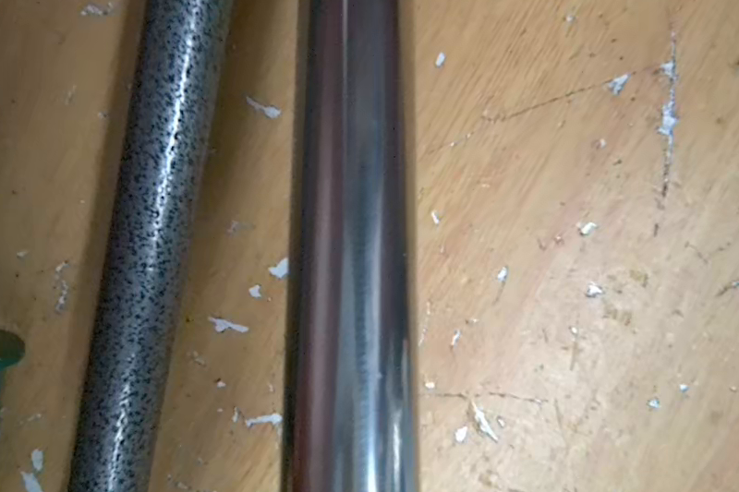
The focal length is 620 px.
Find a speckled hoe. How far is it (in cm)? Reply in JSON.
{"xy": [164, 185], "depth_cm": 16.0}
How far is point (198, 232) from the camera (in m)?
0.187
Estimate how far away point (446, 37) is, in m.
0.180
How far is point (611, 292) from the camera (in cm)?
18.8
